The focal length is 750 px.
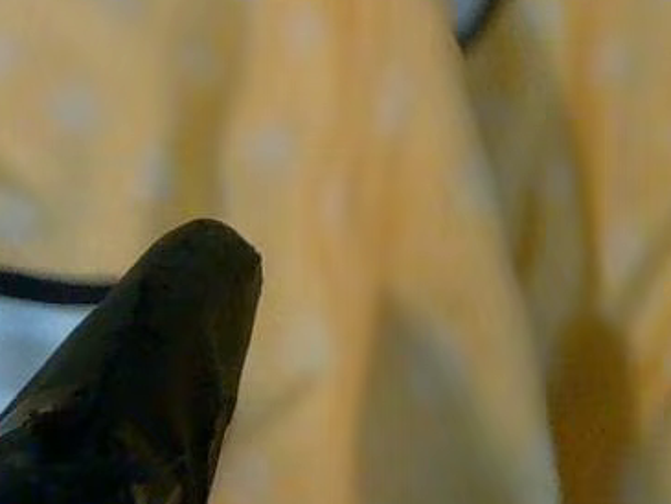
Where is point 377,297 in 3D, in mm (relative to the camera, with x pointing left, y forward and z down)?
(-8, 140, 8)

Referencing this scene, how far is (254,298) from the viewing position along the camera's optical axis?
103mm

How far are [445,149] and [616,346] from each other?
49 millimetres

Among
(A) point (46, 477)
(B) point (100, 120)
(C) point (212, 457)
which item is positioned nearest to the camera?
(A) point (46, 477)

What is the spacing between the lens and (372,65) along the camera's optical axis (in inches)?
6.07

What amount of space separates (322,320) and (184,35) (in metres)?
0.071

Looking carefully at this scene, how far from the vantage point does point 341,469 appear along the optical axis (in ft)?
0.442

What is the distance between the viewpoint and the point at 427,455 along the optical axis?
0.129 m

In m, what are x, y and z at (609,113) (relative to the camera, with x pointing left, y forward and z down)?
(-0.055, 0.142, -0.028)

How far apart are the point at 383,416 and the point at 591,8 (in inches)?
3.68

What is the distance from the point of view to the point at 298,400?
14.1 centimetres

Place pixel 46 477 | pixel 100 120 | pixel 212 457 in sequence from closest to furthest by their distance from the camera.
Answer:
1. pixel 46 477
2. pixel 212 457
3. pixel 100 120

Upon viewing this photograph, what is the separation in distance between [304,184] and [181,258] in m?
0.064

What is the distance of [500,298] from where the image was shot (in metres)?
0.129

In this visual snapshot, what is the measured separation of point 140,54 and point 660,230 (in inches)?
4.50

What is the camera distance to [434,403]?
13.0 cm

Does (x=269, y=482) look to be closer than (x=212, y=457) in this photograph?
No

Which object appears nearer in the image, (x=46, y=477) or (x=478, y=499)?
(x=46, y=477)

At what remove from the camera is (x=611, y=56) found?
14.4 cm

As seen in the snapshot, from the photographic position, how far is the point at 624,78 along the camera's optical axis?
5.61 inches

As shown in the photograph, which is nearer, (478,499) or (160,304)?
(160,304)

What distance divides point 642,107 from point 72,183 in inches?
4.56

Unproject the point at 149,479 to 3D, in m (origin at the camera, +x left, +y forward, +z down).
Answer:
(0.016, 0.070, 0.020)
